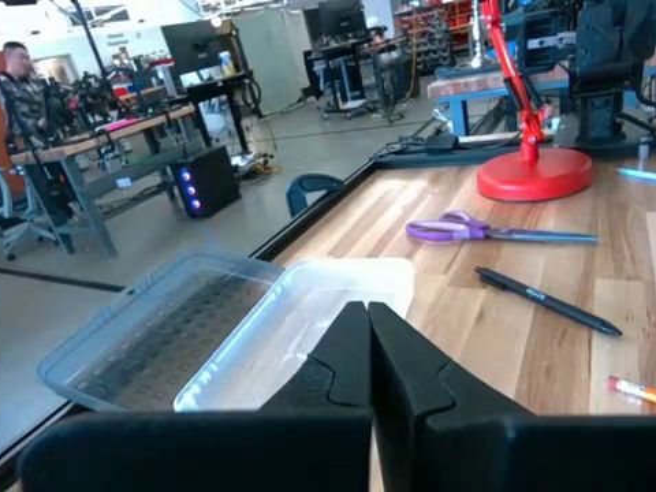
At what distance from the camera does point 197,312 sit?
45.1 cm

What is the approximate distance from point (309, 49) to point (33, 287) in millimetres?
4048

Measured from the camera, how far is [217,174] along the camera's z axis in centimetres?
371.1

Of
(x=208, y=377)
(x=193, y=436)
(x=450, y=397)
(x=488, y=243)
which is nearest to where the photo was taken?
(x=193, y=436)

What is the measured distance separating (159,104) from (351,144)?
169.3 cm

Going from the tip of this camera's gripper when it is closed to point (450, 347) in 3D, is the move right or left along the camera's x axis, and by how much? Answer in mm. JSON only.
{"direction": "right", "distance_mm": 86}

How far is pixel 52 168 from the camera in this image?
3644mm

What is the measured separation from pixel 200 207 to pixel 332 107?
2.541 metres

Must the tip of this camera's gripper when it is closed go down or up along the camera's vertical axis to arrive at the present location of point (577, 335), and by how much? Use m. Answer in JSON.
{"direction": "down", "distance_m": 0.047}

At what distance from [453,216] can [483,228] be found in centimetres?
6.2

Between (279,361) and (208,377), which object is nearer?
(208,377)

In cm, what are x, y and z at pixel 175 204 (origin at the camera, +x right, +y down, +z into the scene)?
(-142.5, -39.0, 415.4)

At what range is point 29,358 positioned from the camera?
221.1 cm

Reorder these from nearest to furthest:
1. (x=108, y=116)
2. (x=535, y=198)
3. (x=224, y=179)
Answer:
(x=535, y=198), (x=108, y=116), (x=224, y=179)

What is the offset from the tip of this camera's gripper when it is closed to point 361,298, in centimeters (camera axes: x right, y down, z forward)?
(2.2, 3.2, 33.0)

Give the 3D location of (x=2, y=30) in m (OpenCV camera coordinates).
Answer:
(-2.548, -1.683, 3.463)

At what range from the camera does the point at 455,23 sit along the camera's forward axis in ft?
16.208

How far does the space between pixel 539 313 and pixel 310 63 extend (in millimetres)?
5550

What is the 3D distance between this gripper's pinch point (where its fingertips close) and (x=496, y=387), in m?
0.235

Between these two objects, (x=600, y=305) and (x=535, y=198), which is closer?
(x=600, y=305)

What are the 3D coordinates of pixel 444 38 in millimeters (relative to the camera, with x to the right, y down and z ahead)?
(1323, -2345, 4996)

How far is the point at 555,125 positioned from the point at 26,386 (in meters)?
2.310

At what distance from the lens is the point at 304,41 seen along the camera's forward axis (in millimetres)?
5490

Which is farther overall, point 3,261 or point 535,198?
point 3,261

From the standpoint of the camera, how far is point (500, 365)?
1.057ft

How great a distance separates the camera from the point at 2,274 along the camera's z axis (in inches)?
141.33

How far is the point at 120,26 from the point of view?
409.9 centimetres
